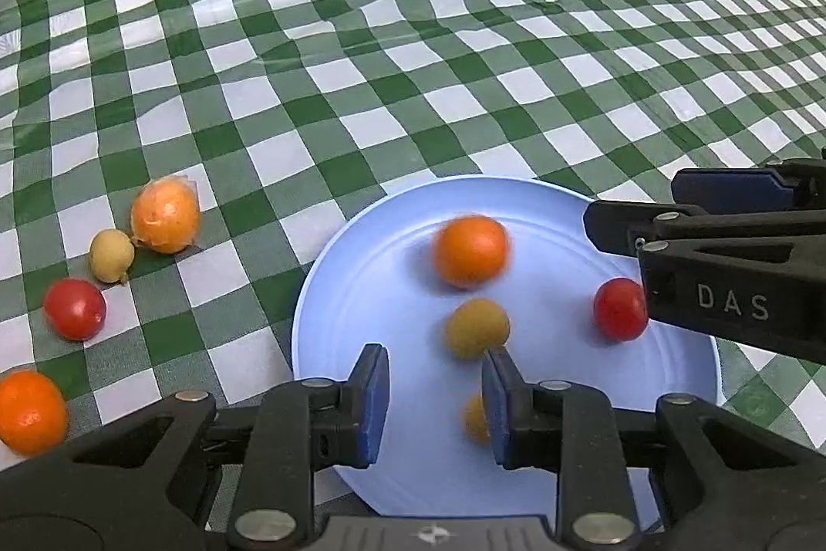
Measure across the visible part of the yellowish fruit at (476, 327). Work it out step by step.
Physical size: about 3.0 cm
Opposite edges: (446, 344), (505, 312)
Apparent size = sqrt((505 - 446)^2 + (344 - 312)^2) = 67 px
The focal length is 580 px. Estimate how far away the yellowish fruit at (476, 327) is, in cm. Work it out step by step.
Depth = focal length * physical size / apparent size = 580 * 3.0 / 67 = 26.0 cm
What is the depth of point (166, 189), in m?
0.27
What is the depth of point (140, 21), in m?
0.40
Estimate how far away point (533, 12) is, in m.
0.48
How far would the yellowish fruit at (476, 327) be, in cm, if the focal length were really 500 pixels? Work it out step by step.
Depth = focal length * physical size / apparent size = 500 * 3.0 / 67 = 22.4 cm
